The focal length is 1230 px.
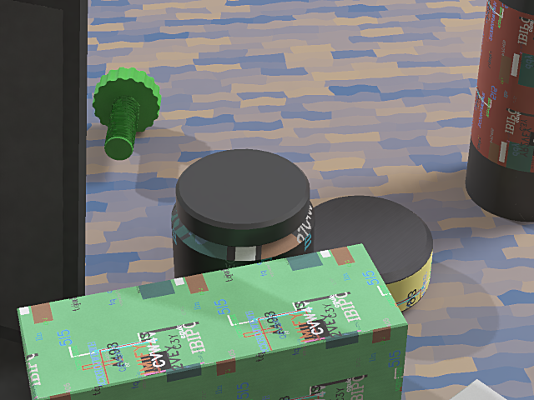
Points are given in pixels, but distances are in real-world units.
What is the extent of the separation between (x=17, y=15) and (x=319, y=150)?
1.024ft

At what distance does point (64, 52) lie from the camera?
0.608 m

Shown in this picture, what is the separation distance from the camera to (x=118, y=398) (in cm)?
55.1

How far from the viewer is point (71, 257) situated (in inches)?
25.88

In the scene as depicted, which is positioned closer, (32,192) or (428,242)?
(32,192)

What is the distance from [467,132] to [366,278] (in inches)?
12.38

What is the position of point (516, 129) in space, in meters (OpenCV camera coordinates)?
(0.155, -0.044, 0.765)

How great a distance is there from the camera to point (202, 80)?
3.102 feet

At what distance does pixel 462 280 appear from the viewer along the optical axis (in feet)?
2.484

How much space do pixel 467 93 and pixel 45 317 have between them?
45.6cm

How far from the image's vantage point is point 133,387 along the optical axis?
21.63 inches

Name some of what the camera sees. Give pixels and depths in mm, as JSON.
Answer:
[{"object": "bolt", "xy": [125, 108], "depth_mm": 851}]

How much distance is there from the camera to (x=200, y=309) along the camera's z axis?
585 millimetres

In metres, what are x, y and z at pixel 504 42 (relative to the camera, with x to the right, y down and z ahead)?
(0.143, -0.095, 0.740)

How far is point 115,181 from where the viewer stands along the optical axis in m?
0.840

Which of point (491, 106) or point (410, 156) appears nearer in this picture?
point (491, 106)

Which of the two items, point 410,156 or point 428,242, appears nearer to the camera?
point 428,242

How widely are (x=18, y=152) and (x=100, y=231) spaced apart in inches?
6.37
